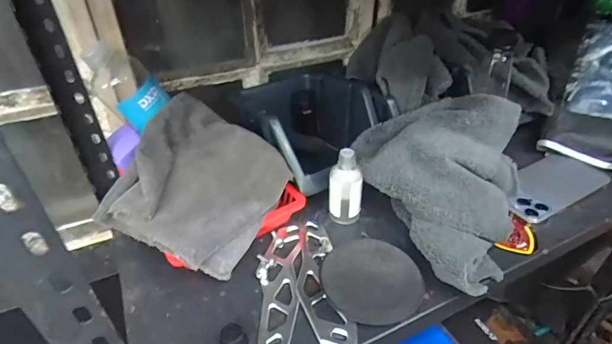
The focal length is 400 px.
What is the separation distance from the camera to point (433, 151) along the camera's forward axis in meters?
0.42

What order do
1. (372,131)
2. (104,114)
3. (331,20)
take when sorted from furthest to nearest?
(331,20) > (104,114) > (372,131)

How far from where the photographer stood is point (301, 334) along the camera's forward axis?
1.176ft

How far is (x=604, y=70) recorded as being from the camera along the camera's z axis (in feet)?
1.90

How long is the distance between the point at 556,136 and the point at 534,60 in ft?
0.39

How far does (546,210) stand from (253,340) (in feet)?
1.18

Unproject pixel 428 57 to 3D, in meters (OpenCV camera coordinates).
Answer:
(0.164, -0.154, 0.536)

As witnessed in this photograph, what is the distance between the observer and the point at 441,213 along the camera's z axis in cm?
40.9

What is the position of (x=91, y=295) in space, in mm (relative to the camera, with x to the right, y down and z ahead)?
(-101, 59, 189)

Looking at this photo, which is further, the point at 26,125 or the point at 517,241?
the point at 26,125

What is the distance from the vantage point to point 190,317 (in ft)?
1.25

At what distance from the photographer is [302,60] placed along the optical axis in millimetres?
611

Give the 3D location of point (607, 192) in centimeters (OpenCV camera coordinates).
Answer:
(37.6, 2.5, 49.9)

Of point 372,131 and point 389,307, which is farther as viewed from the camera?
point 372,131

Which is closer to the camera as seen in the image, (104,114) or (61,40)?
(61,40)

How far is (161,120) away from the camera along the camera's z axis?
469mm

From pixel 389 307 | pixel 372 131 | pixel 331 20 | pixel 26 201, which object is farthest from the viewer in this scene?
pixel 331 20

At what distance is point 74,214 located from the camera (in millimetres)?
609

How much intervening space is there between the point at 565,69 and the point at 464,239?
1.223 feet

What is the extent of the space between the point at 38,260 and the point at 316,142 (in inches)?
16.73

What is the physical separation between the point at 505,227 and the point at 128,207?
0.40 m

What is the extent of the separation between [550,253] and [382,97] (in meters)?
0.26

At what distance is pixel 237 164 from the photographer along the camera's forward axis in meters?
0.48
